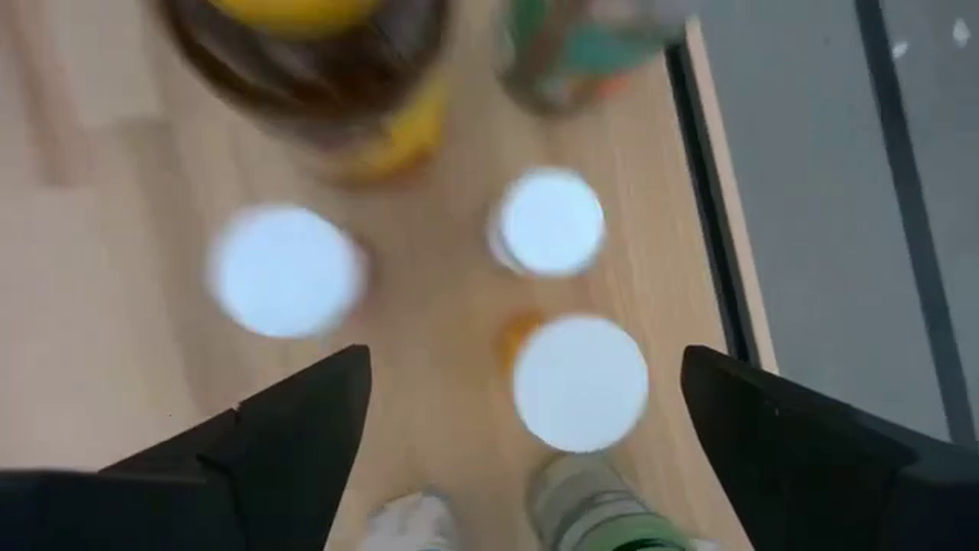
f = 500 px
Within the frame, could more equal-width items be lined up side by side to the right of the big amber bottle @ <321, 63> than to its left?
yes
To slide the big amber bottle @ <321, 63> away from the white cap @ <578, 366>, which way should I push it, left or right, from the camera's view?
left
